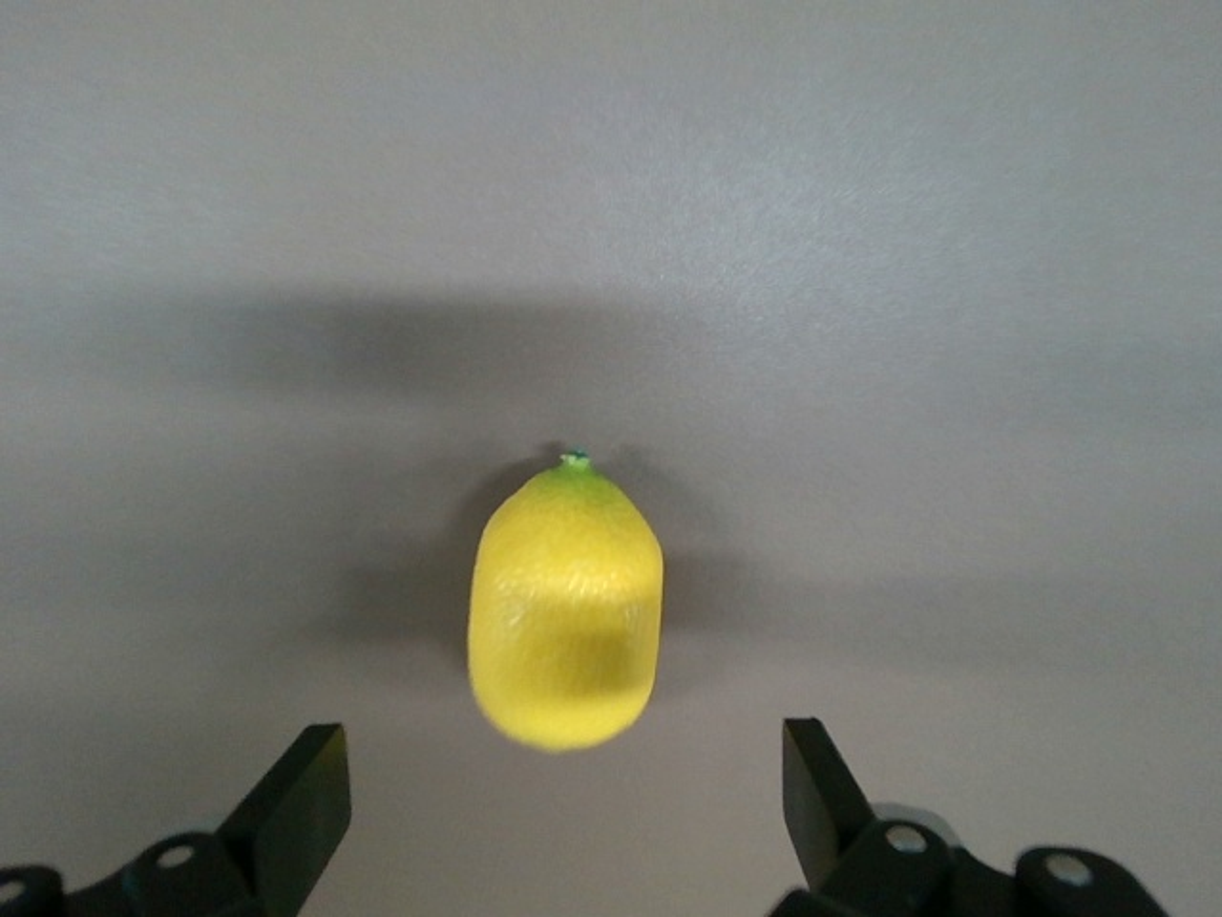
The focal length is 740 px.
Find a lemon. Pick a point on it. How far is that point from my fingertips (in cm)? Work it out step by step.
Where the fingertips would meet: at (567, 730), depth ≈ 16.4 cm
Lemon: at (566, 583), depth ≈ 20.6 cm
Ahead = object depth - fingertip depth = 20.6 - 16.4 = 4.2 cm
Right of the fingertips ≈ -0.3 cm
Down from the fingertips ≈ -2.6 cm
Distance = √(ahead² + right² + down²) = √(4.2² + (-0.3)² + (-2.6)²) = 4.9 cm
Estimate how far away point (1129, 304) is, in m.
0.24
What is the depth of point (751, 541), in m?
0.26
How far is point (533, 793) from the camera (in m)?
0.28
